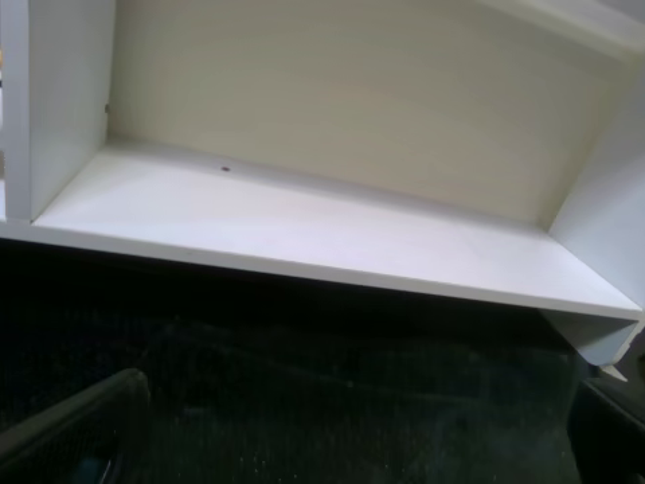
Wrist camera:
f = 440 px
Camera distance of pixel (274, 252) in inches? around 12.8 inches
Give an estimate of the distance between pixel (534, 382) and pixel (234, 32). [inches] around 17.6 inches
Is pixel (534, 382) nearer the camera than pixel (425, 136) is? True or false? true
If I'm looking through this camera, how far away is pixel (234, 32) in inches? around 17.0 inches
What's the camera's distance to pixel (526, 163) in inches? around 21.3 inches
